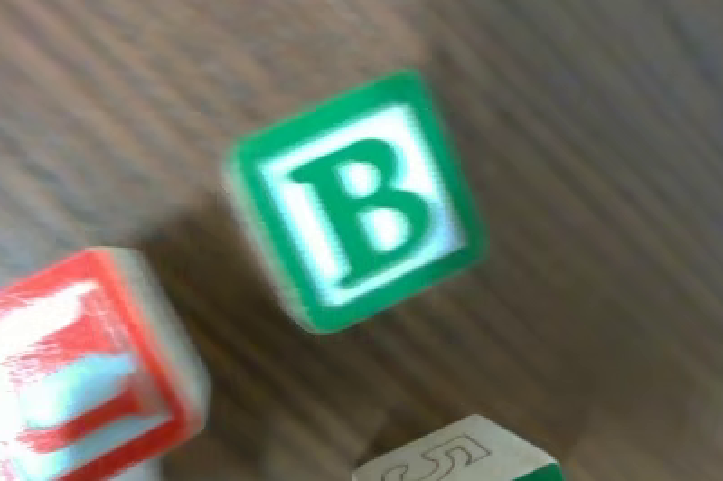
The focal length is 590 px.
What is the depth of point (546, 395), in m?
0.125
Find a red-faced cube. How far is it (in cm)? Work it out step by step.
Location: (56, 375)
Edge pixels: (9, 288), (112, 475)
Size in pixels = √((112 − 9)² + (475 − 288)²) = 213 px
Real size ≈ 2.9 cm
Distance = focal length × real size ÷ size in pixels = 590 × 2.9 ÷ 213 = 8.0 cm
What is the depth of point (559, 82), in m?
0.117
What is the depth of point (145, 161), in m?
0.108
